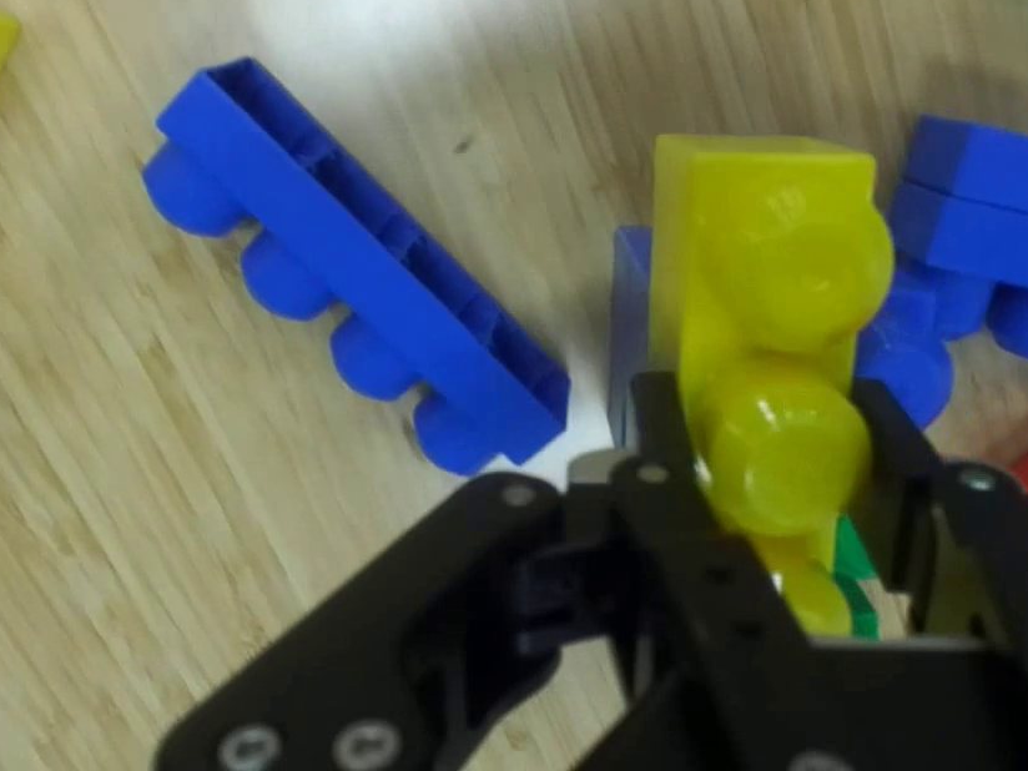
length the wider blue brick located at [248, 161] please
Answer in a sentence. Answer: The object referred to as the wider blue brick located at [248, 161] is roughly 0.121 m long.
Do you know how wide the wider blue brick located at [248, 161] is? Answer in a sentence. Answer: The physical width of the wider blue brick located at [248, 161] comes out to 0.037 m.
